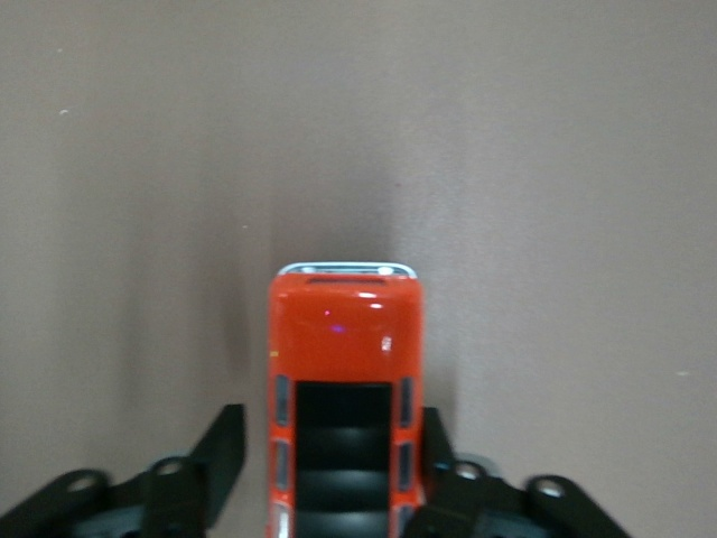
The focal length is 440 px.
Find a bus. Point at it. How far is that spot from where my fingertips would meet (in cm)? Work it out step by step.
Where the fingertips would meet: at (332, 428), depth ≈ 16.4 cm
Bus: at (344, 318), depth ≈ 12.8 cm
Forward = object depth - fingertip depth = 12.8 - 16.4 = -3.6 cm
Right of the fingertips ≈ 0.6 cm
Down from the fingertips ≈ -4.6 cm
Total distance = sqrt(forward^2 + right^2 + down^2) = sqrt((-3.6)^2 + 0.6^2 + (-4.6)^2) = 5.9 cm
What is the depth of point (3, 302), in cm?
16.3
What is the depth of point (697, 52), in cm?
17.0
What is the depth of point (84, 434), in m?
0.17
